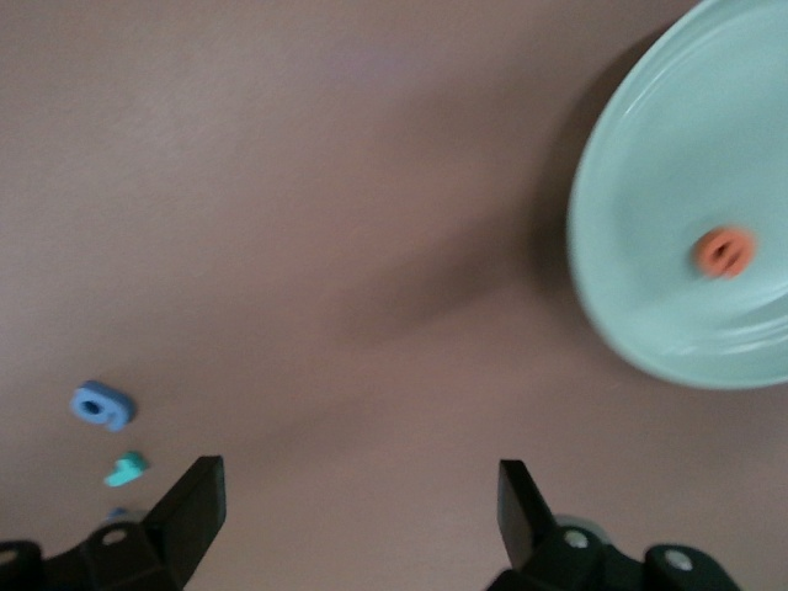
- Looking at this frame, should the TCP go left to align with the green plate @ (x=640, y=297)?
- No.
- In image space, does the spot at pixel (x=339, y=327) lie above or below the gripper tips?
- Above.
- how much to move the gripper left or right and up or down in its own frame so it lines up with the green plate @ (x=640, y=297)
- Right: 143 millimeters, up: 49 millimeters.
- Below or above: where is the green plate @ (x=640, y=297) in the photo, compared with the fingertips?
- Above.
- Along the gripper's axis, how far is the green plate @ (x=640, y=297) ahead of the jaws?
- Roughly 96 millimeters.
